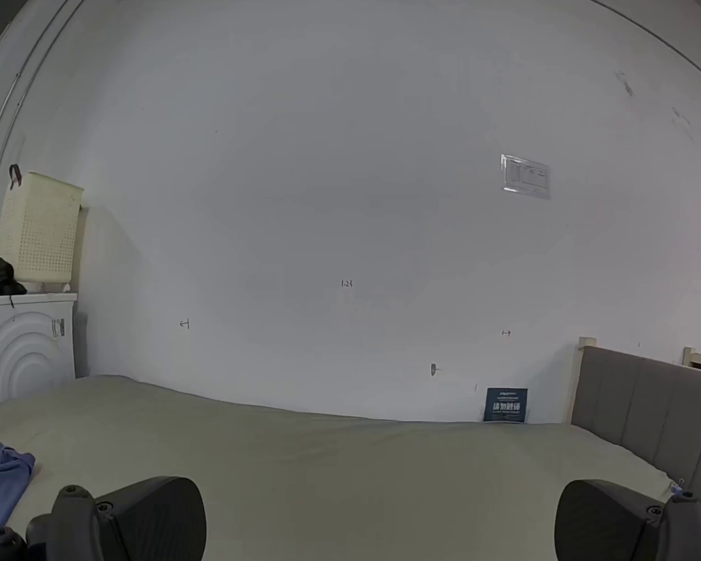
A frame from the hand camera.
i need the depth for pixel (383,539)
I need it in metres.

0.400 metres.

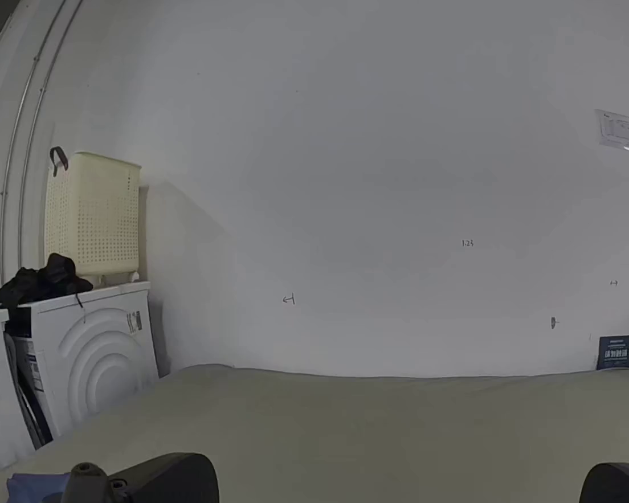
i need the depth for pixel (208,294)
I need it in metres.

1.308 metres.

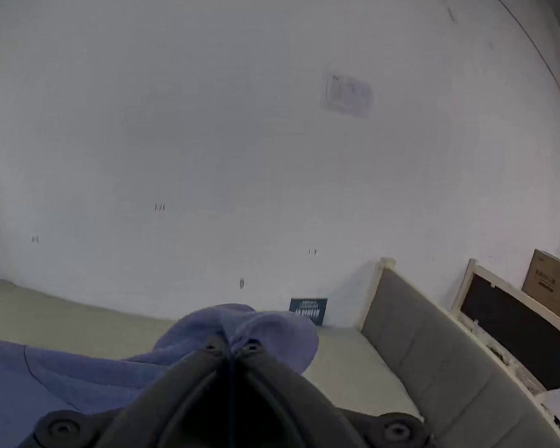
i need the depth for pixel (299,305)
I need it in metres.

1.036 metres.

